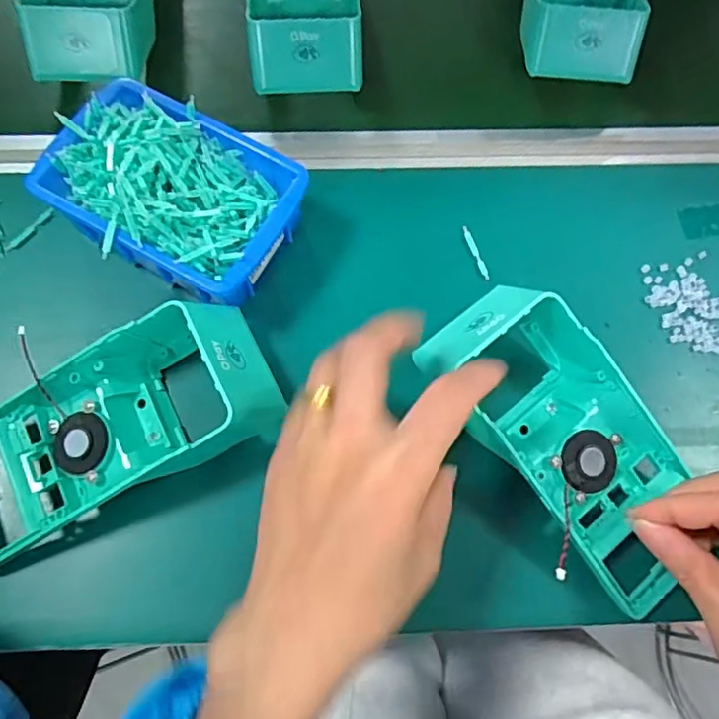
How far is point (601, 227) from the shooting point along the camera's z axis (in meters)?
0.403

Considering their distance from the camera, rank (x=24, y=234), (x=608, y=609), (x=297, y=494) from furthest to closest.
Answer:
(x=24, y=234) → (x=608, y=609) → (x=297, y=494)

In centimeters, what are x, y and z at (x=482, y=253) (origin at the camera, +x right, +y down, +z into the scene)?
(8.2, -7.1, 39.2)

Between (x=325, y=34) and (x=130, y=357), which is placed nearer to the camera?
(x=130, y=357)

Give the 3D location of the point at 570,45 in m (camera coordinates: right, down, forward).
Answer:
(0.148, -0.221, 0.414)

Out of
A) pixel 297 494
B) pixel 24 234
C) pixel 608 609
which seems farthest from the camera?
pixel 24 234

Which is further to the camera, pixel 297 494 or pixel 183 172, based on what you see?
pixel 183 172

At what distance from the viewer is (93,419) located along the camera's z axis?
324mm

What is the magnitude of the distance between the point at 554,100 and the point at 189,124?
0.278 meters

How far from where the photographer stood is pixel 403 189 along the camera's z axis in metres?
0.409

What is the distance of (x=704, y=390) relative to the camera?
369mm

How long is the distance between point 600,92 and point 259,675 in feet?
1.466

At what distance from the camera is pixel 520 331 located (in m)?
0.364

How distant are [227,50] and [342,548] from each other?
1.318ft

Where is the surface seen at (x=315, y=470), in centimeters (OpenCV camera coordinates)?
(-1.8, 4.6, 24.6)

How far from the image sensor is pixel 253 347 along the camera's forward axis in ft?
1.111

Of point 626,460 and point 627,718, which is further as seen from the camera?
point 627,718

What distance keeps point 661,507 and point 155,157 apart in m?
0.328

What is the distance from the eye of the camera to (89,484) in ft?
1.054

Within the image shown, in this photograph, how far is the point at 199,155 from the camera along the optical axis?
34.9 cm

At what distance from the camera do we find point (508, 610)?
321 mm

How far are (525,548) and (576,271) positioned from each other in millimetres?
181

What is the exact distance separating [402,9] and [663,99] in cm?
21.8
